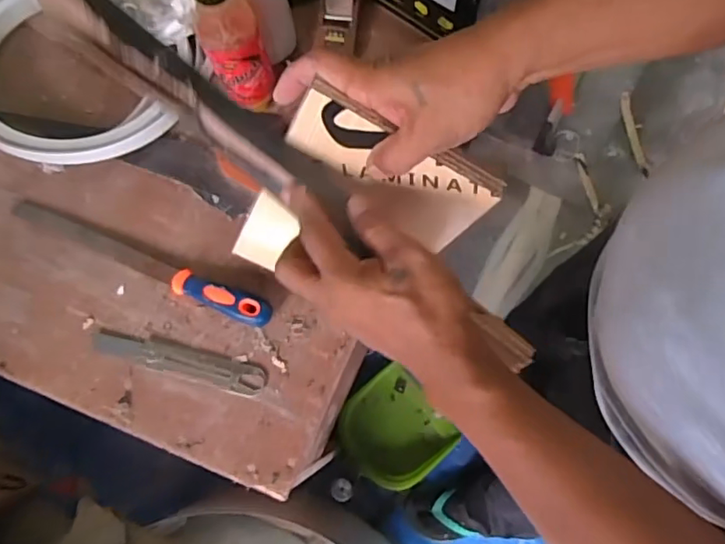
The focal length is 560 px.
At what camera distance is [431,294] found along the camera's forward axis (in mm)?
343

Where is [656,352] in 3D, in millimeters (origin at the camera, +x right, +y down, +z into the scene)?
(163, 45, 300)

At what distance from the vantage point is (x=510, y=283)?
1423 mm

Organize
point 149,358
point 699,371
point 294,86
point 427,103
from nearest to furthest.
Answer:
point 699,371
point 427,103
point 294,86
point 149,358

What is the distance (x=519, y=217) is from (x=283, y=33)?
931 millimetres

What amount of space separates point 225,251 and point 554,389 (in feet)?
1.295

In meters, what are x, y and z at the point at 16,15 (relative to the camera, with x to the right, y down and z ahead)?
(-0.383, -0.286, 0.653)

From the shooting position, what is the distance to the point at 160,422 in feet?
1.821

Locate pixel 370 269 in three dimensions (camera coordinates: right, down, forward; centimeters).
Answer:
(0.5, -0.2, 35.6)

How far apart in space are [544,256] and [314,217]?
1138mm

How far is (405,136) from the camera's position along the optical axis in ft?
1.153

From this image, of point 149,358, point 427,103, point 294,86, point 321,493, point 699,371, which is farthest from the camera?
point 321,493

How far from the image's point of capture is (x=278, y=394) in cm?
55.6

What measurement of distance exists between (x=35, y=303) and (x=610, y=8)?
22.53 inches

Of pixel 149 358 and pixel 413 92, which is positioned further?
pixel 149 358

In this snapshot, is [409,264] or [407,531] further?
[407,531]

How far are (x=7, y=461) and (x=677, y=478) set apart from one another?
4.311 ft

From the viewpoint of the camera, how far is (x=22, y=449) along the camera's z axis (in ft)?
4.145

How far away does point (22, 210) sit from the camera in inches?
23.64

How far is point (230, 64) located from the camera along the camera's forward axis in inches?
21.17

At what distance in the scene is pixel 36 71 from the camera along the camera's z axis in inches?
26.25

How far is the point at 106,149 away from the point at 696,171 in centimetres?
53.8

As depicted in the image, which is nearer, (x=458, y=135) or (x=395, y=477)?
(x=458, y=135)
